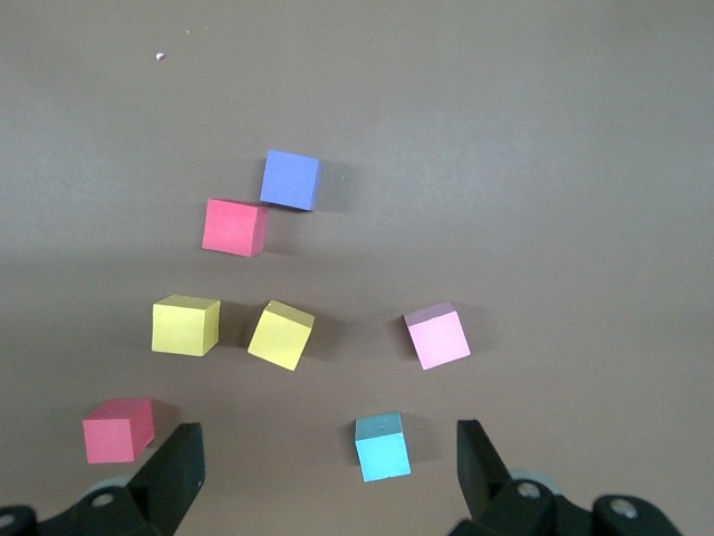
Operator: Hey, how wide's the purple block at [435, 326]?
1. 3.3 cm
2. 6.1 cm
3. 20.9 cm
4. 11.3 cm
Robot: 2
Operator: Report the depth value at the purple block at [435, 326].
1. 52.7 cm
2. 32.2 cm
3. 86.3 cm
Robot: 1
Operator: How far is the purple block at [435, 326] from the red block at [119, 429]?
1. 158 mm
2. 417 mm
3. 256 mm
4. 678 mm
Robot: 2
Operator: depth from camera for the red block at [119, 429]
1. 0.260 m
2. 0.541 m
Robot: 2
